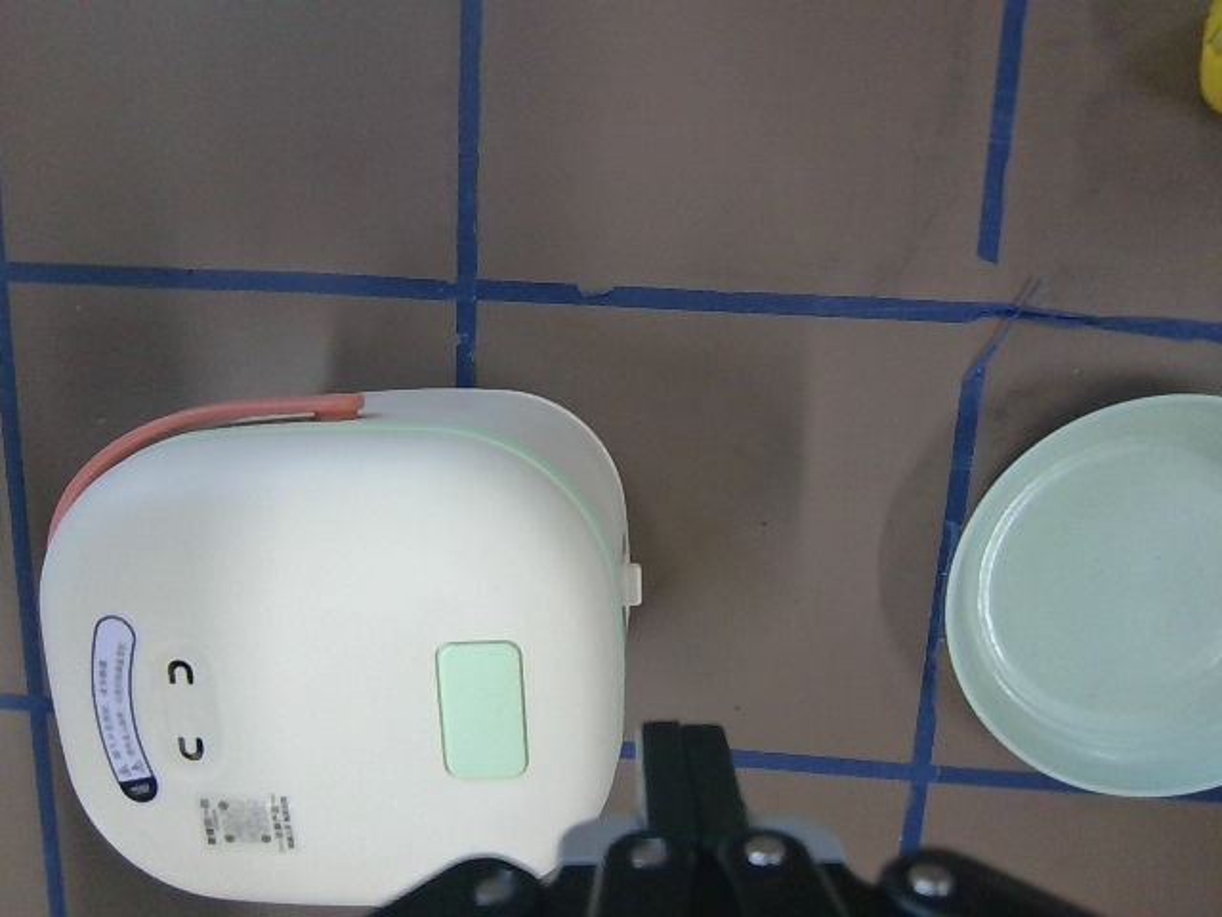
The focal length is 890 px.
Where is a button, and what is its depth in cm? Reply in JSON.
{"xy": [482, 702], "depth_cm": 27.2}
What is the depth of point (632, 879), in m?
0.109
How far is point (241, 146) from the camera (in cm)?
42.7
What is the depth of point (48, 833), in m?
0.521
